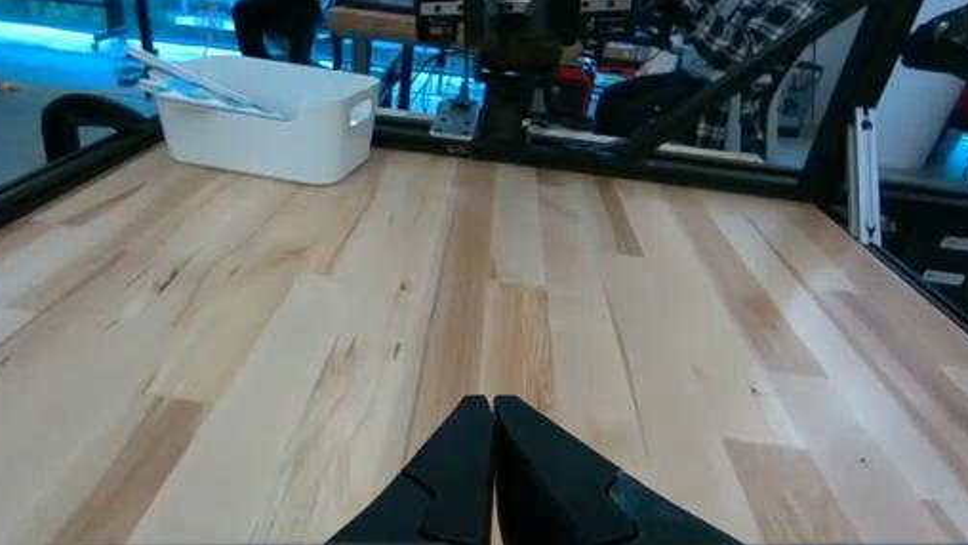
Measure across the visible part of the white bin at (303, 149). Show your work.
Physical span: about 20.5 cm
Opposite edges: (156, 98), (370, 135)
Span in pixels = sqrt((370 - 156)^2 + (135 - 98)^2) = 217 px
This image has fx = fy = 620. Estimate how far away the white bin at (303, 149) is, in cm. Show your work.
Depth = focal length * physical span / span in pixels = 620 * 20.5 / 217 = 58.6 cm
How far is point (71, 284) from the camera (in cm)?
39.6
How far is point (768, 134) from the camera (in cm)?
213.6
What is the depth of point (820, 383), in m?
0.383
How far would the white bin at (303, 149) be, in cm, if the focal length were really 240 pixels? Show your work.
Depth = focal length * physical span / span in pixels = 240 * 20.5 / 217 = 22.7 cm
